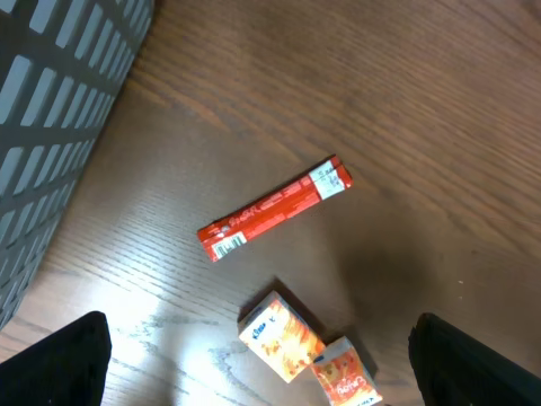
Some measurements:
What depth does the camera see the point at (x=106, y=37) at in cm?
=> About 19.6 centimeters
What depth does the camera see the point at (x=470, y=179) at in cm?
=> About 38.8 centimeters
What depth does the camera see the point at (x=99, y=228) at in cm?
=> About 34.6 centimeters
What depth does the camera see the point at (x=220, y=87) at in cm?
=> About 34.1 centimeters
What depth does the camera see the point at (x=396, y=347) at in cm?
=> About 40.6 centimeters
